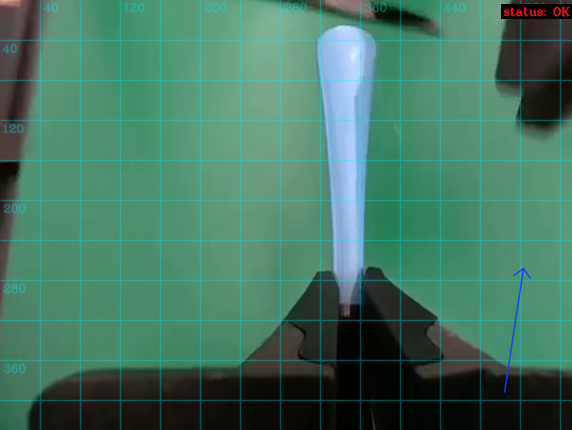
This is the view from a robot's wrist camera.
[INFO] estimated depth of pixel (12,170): 20.9 cm
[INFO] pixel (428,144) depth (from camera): 24.5 cm
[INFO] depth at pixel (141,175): 21.6 cm
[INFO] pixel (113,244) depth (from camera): 20.0 cm
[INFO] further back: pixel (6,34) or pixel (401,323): Pixel (6,34)
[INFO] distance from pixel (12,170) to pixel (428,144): 23.9 cm
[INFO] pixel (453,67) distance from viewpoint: 27.3 cm
